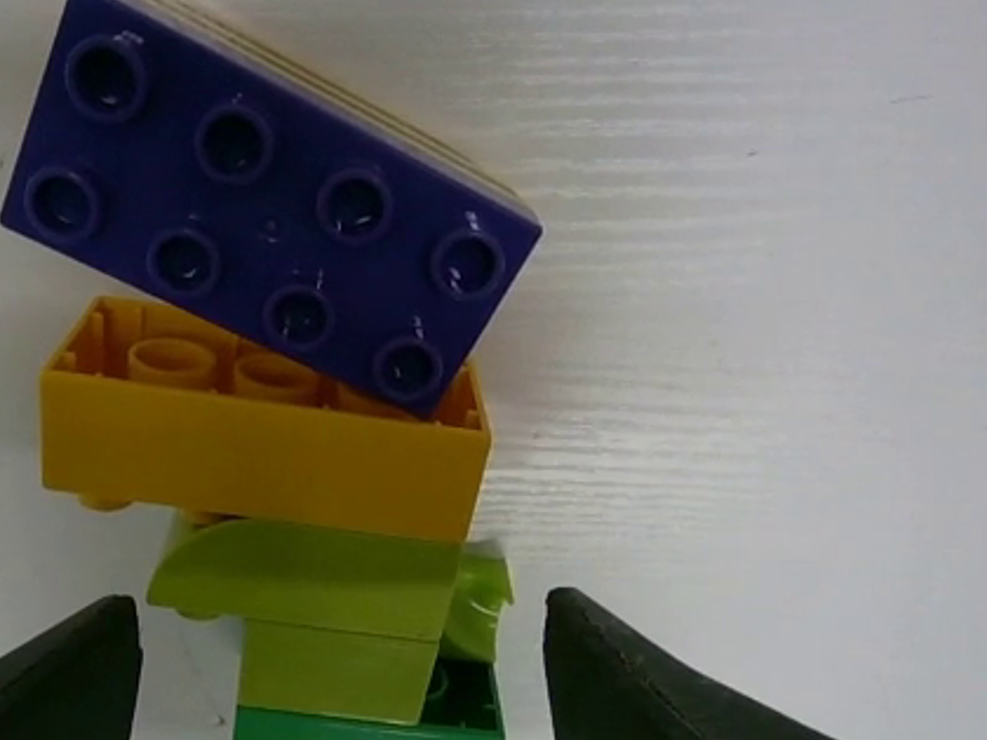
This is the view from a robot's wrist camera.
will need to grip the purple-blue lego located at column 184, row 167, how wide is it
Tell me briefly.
Just about 0.031 metres.
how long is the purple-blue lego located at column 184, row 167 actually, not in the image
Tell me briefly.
Roughly 0.061 metres at its longest.
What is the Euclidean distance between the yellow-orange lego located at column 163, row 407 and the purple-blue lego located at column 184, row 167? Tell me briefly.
About 0.032 metres.
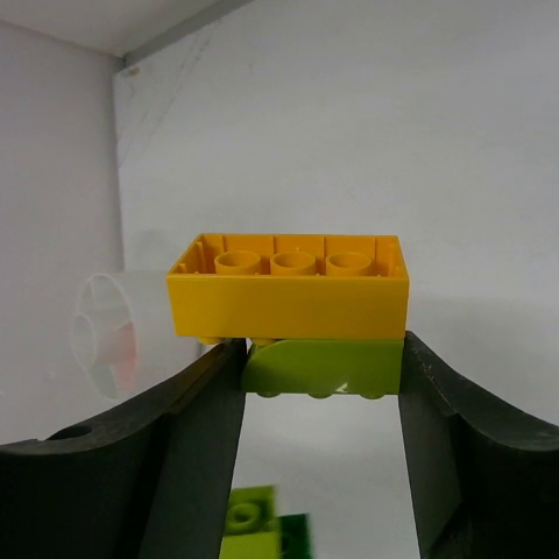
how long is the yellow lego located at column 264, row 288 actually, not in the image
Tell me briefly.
Roughly 0.062 metres at its longest.
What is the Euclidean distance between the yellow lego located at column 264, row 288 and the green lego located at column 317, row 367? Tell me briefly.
About 0.029 metres.
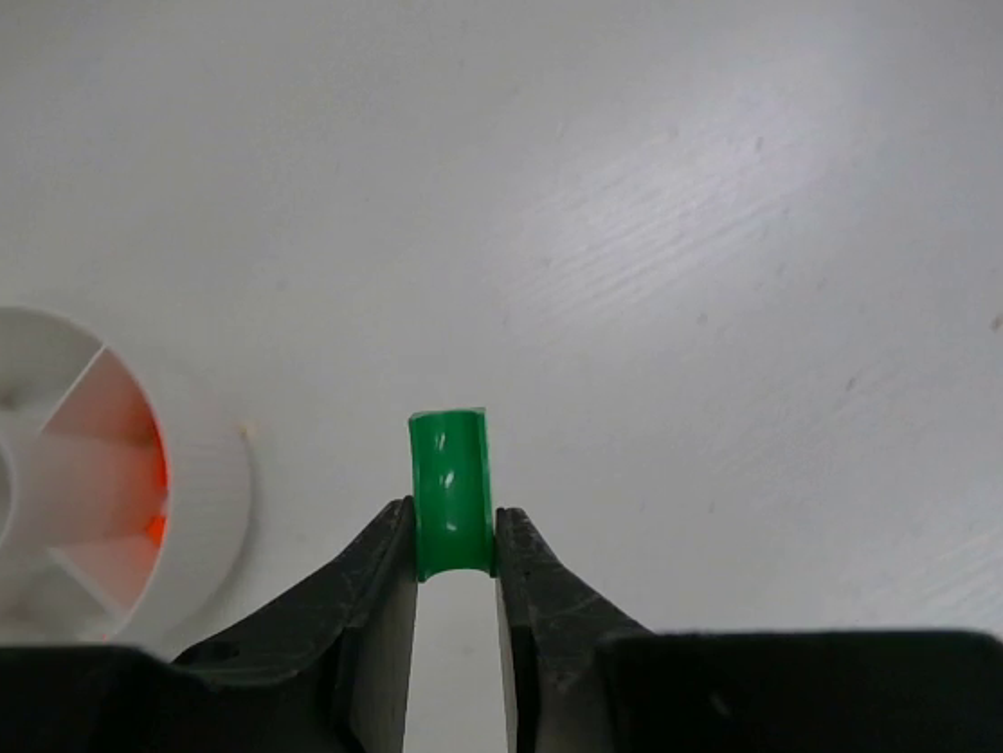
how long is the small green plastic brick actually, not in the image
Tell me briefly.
Roughly 0.032 metres at its longest.
